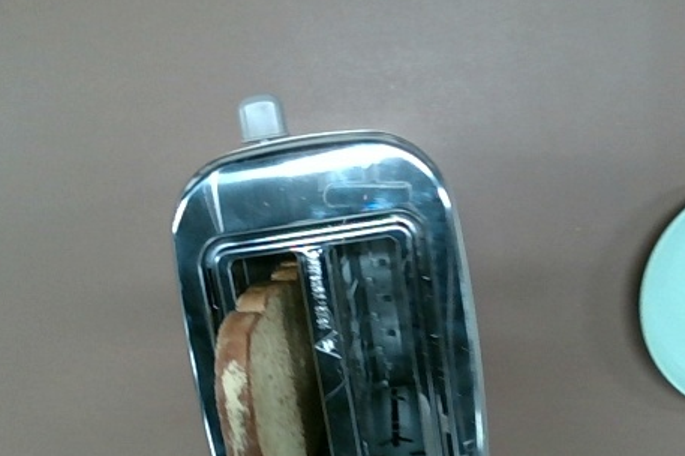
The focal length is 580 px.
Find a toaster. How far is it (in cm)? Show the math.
Pixel: (351, 204)
Opposite edges: (190, 354), (472, 314)
Size in the image = sqrt((472 - 190)^2 + (354 - 314)^2) = 285 px
Actual size ≈ 15.1 cm
Depth = focal length * actual size / size in the image = 580 * 15.1 / 285 = 30.7 cm
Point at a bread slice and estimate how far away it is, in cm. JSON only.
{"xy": [267, 390], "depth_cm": 28.4}
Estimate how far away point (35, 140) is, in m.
0.481
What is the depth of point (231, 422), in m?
0.265
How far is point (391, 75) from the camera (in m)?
0.459
